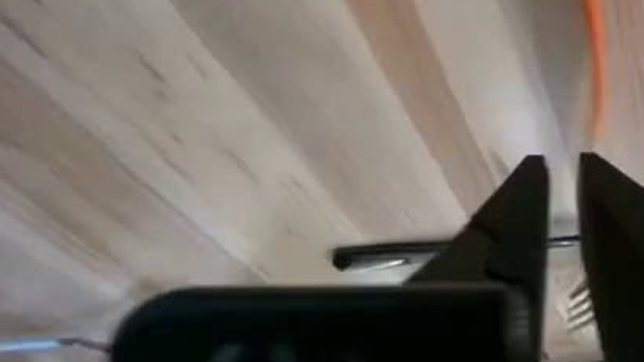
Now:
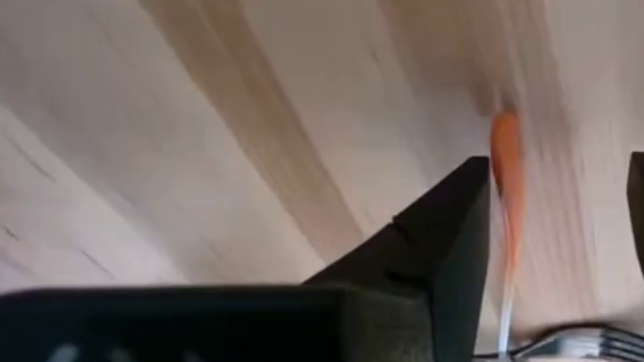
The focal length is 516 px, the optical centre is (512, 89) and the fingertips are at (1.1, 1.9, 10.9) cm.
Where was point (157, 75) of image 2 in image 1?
out of view
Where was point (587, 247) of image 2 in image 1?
out of view
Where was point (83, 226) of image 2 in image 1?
[231, 128]
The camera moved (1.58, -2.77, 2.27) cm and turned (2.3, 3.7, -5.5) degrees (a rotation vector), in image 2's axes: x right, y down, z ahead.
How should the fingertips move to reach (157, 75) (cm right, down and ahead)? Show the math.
In image 1: out of view, so can't triangulate
Estimated depth ≈ 11.3 cm
Right of the camera = (x - centre x) * depth / focal length = (157 - 512) * 11.3 / 516 = -7.8 cm
Down from the camera = (y - centre y) * depth / focal length = (75 - 89) * 11.3 / 516 = -0.3 cm
From the fingertips = (right, down, depth) - fingertips = (-7.8, -0.3, 11.3) - (1.1, 1.9, 10.9) = (-8.9, -2.2, 0.4) cm
Between the fingers? no
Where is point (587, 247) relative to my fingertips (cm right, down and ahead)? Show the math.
In image 1: out of view, so can't triangulate
Estimated depth ≈ 15.9 cm
Right of the camera = (x - centre x) * depth / focal length = (587 - 512) * 15.9 / 516 = 2.3 cm
Down from the camera = (y - centre y) * depth / focal length = (247 - 89) * 15.9 / 516 = 4.9 cm
From the fingertips = (right, down, depth) - fingertips = (2.3, 4.9, 15.9) - (1.1, 1.9, 10.9) = (1.2, 3.0, 5.0) cm
Between the fingers? no
